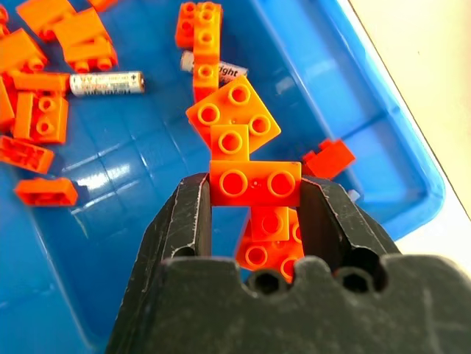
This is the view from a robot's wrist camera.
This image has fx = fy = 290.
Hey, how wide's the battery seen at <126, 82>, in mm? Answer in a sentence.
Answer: I'd put it at 13 mm.
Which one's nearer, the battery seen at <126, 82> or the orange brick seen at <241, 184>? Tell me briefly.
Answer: Going with the orange brick.
